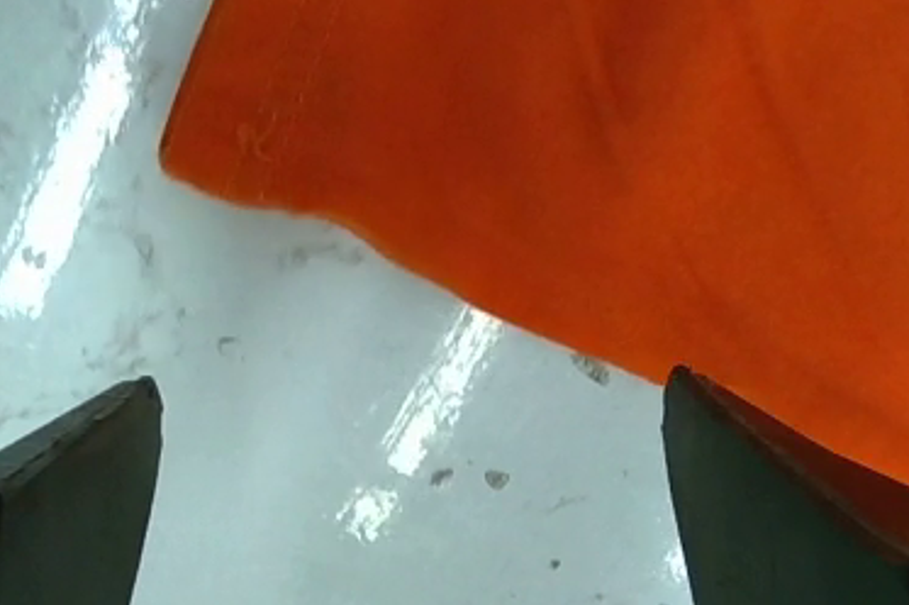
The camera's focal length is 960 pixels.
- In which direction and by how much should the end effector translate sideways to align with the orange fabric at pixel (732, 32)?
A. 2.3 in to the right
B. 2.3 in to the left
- A
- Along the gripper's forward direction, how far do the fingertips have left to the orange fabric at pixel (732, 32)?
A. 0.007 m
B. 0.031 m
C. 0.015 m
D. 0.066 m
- D
